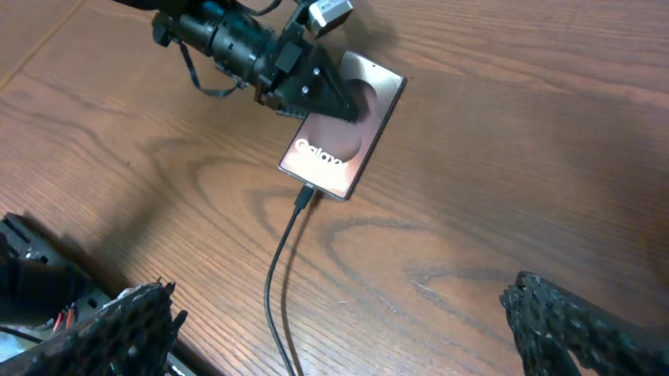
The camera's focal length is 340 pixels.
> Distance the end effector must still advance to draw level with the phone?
0.269 m.
